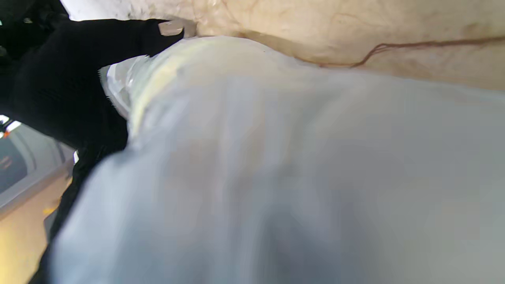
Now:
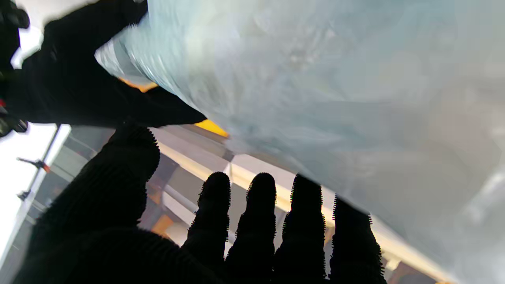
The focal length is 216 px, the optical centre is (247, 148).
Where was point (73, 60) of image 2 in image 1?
[81, 100]
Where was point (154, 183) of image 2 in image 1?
hidden
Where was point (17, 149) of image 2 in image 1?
out of view
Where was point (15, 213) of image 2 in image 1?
out of view
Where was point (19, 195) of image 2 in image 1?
out of view
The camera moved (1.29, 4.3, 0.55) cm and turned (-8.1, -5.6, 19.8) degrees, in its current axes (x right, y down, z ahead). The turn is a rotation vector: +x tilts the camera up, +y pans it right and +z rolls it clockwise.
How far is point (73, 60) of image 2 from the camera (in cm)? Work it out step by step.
In image 1: (81, 100)
Lens distortion: small
With the camera's turn undone = (81, 100) rotated by (8.1, 5.6, -19.8) degrees = (98, 126)
Disparity in y = 126 - 60 = 66 px
Pixels from centre = 126 - 148 = -22 px
Depth = (focal length * move down - pixels from centre * move ahead) / disparity = (216 * 4.3 - (-22) * 0.55) / 66 = (928.8 - (-12.1)) / 66 = 940.9 / 66 = 14.3 cm
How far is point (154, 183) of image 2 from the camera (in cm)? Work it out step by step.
In image 1: hidden, so can't triangulate
Depth by eye ~ 59.3 cm
